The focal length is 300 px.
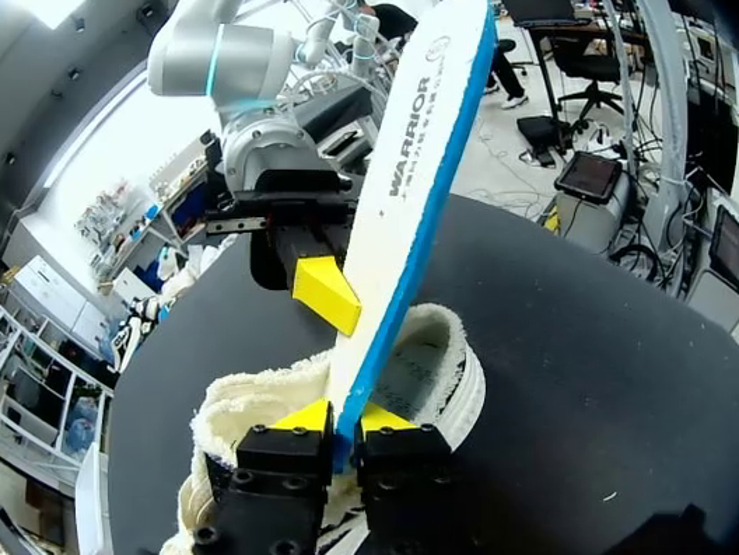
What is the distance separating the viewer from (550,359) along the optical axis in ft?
0.498

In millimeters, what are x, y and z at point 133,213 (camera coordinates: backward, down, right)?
(-3244, -1000, -3408)

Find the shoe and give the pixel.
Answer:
[434,370]

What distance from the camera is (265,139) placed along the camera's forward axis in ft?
0.802

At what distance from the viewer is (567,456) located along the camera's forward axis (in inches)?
4.36

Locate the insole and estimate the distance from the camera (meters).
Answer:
(420, 132), 0.091 meters

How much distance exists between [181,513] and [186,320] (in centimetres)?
40.9

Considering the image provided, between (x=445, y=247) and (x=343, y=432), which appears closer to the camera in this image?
(x=343, y=432)

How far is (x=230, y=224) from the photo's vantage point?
0.586 ft

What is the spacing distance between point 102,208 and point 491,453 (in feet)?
16.293

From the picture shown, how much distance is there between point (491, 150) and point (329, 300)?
6.490ft

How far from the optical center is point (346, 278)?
145 mm

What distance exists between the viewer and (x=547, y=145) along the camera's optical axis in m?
1.437

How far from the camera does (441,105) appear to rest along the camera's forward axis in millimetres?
80

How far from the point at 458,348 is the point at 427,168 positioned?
8.3 centimetres

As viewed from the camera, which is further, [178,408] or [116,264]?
[116,264]

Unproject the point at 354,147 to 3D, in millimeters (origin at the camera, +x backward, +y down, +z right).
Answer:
(-1913, -899, -89)

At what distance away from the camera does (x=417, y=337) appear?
0.168 meters

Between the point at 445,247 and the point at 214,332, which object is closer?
the point at 445,247
